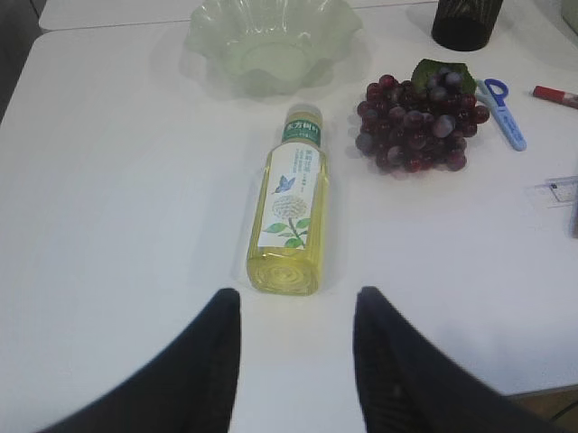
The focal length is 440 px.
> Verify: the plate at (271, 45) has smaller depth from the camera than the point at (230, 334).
no
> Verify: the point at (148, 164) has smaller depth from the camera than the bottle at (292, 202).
no
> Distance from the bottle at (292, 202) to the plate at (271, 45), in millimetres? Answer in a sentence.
The estimated distance from the bottle at (292, 202) to the plate at (271, 45) is 331mm.
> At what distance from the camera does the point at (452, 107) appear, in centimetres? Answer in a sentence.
The point at (452, 107) sits 45.4cm from the camera.
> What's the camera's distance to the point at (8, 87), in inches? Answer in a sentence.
Measured from the camera, the point at (8, 87) is 24.7in away.
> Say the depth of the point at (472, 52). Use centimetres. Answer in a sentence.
The camera sees the point at (472, 52) at a depth of 60.6cm.
